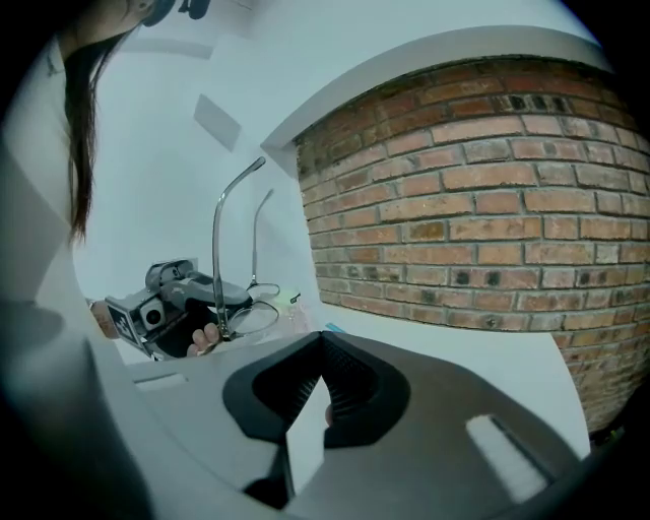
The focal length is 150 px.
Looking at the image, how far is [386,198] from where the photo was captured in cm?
39.0

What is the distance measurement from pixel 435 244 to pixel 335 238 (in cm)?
31.3

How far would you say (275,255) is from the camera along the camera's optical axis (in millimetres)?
540

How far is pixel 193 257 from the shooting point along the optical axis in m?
0.371

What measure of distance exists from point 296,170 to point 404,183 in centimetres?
43.8

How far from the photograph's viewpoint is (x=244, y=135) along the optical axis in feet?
1.456

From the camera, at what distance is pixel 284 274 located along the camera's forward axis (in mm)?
562

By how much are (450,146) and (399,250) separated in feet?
0.974

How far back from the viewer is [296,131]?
17.33 inches

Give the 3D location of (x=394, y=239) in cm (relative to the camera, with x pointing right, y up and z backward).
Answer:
(19.2, 5.3, -40.3)

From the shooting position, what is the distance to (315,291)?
0.648m

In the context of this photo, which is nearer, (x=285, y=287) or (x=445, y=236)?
(x=445, y=236)

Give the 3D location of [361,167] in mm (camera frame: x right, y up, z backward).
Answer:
(106, 273, -413)

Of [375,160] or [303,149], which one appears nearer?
[375,160]

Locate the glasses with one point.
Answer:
(215,245)

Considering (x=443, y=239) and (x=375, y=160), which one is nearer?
(x=443, y=239)

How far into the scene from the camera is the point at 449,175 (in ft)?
0.908

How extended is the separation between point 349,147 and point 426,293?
488mm
